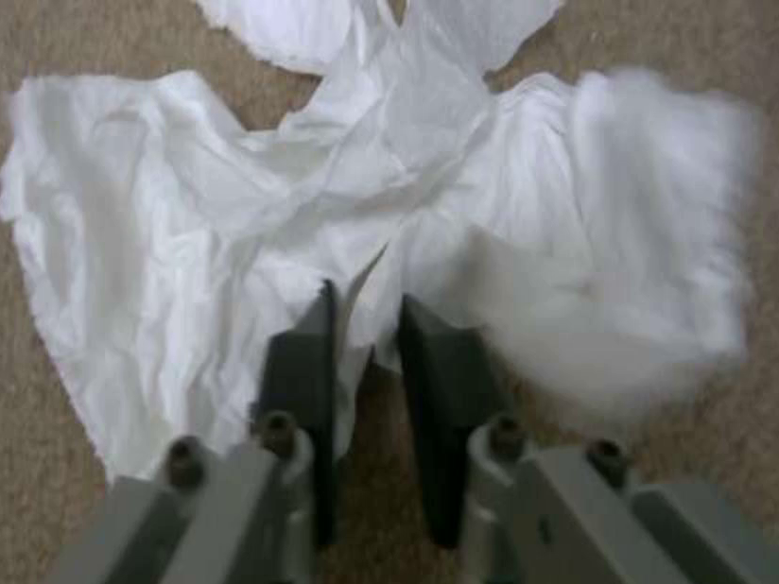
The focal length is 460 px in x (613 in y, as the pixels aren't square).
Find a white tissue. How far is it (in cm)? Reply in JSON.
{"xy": [190, 255], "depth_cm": 12.9}
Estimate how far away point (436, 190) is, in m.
0.13
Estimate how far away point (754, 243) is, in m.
0.13
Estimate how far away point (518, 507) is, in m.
0.08
